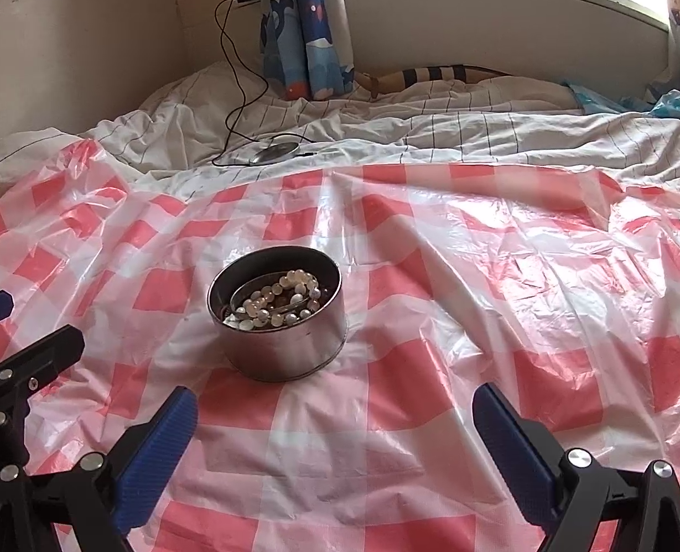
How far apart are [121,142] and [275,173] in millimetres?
341

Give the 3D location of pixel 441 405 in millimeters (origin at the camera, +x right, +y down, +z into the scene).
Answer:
(52, 65, 159)

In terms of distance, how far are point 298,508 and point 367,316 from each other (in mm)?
147

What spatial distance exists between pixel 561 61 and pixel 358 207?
0.96 m

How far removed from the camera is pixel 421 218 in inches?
13.19

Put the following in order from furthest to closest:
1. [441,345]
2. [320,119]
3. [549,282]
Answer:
[320,119], [549,282], [441,345]

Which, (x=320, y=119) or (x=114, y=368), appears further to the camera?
(x=320, y=119)

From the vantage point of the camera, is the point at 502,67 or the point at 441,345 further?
the point at 502,67

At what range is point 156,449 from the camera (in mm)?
76

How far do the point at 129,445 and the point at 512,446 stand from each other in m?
0.10

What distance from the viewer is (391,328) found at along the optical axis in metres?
0.23

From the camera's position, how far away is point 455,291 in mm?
240

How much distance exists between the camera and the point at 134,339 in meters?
0.26

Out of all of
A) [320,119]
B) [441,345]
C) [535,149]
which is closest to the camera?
[441,345]

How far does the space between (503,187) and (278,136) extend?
1.629 feet

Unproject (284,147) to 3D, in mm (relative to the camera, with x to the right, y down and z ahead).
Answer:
(-110, -257, 640)

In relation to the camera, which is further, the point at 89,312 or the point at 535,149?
the point at 535,149

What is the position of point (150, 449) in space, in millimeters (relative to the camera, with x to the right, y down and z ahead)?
(-51, 46, 73)

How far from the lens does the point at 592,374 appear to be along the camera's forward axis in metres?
0.17

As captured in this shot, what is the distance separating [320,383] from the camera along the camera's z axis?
0.690 feet

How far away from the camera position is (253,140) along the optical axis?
704 mm

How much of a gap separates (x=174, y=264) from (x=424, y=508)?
0.32 meters

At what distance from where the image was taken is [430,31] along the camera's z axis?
2.621 feet
